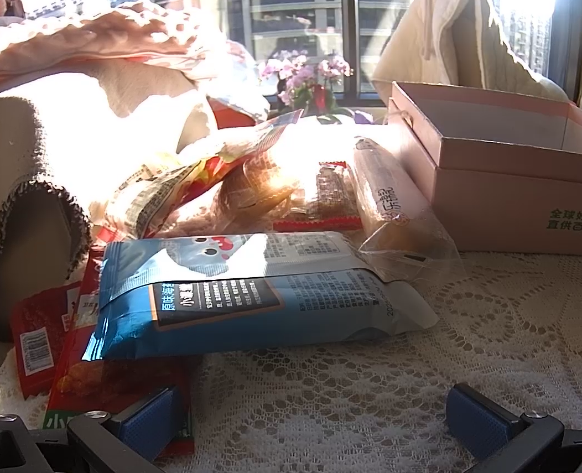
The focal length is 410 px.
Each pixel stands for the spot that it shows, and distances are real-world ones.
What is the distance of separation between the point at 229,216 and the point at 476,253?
152 millimetres

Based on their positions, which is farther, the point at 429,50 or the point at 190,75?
the point at 429,50

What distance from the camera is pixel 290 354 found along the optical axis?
0.165 metres

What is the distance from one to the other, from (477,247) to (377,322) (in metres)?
0.098

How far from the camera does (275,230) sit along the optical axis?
9.64 inches

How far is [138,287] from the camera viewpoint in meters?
0.169

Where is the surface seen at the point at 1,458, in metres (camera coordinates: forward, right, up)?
(0.068, -0.069, -0.048)

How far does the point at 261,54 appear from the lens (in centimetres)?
297.1

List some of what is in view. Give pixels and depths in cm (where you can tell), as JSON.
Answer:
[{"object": "lace tablecloth", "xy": [533, 313]}, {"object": "red packet", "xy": [118, 385], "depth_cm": 14.9}, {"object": "blue-and-white pouch", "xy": [245, 296], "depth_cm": 16.8}]

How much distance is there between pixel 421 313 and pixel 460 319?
0.021 meters

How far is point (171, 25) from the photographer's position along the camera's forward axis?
0.326 meters

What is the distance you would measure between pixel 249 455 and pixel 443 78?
171.9 cm

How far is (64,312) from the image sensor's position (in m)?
0.194

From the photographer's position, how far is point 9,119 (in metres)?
0.205

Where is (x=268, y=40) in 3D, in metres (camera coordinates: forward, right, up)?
(2.949, -0.191, 1.536)

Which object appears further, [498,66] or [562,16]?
[562,16]

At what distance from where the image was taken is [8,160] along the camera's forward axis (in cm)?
20.4

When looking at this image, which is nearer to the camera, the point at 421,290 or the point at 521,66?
the point at 421,290
